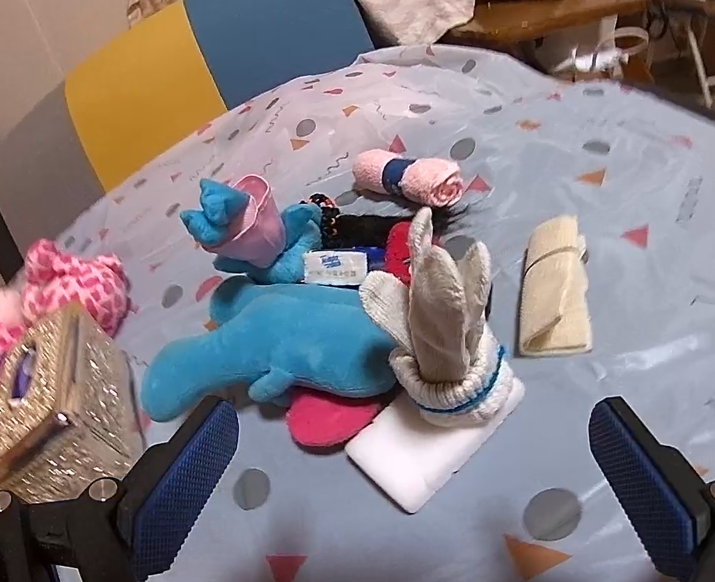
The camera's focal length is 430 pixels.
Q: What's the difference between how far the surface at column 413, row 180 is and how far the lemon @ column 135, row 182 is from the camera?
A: I can't tell, because I don't see any lemon.
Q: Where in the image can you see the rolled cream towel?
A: column 553, row 287
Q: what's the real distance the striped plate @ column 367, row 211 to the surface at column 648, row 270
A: The camera can't see the striped plate from here.
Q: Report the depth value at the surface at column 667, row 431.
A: 17.9 centimetres
